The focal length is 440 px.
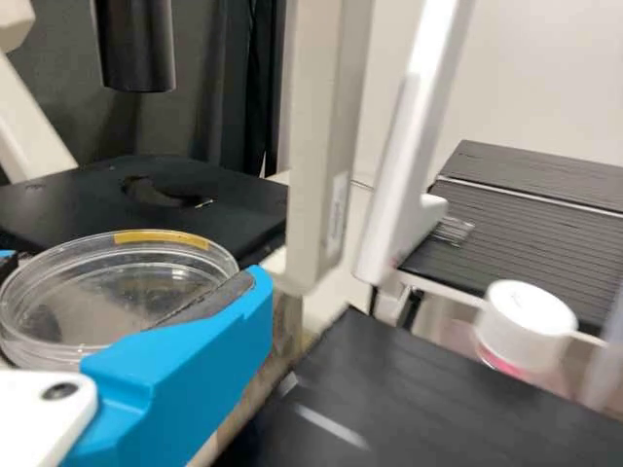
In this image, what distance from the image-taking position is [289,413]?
0.19 meters

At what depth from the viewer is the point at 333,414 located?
188 millimetres

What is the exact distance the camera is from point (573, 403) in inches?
8.09

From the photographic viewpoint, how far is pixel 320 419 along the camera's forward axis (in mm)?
185
